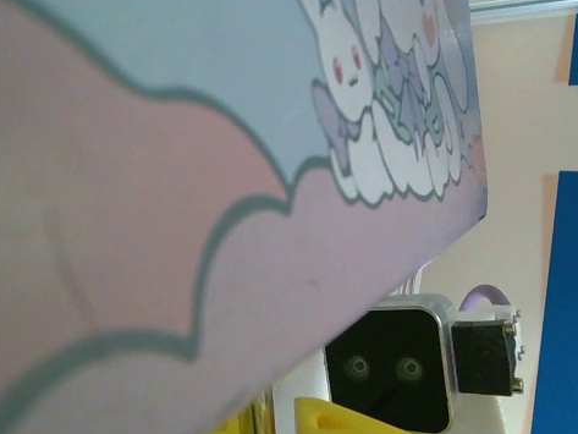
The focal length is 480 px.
(1) Of the spot at pixel (x=565, y=241) and the spot at pixel (x=49, y=172), which sits deeper in the scene?
Solution: the spot at pixel (x=565, y=241)
(2) What's the depth of the flat pastel tin located at (x=120, y=170) in this frame?
Solution: About 1.9 inches.
(3) Depth reading at the spot at pixel (x=11, y=378)?
Solution: About 1.5 inches from the camera.
(4) How far are the flat pastel tin located at (x=120, y=170) and the spot at pixel (x=49, y=172) from each other?
Solution: Estimated: 0.3 inches.
(5) How distant is the spot at pixel (x=510, y=116) from the spot at pixel (x=11, y=378)?
Solution: Around 27.2 inches, point to point.
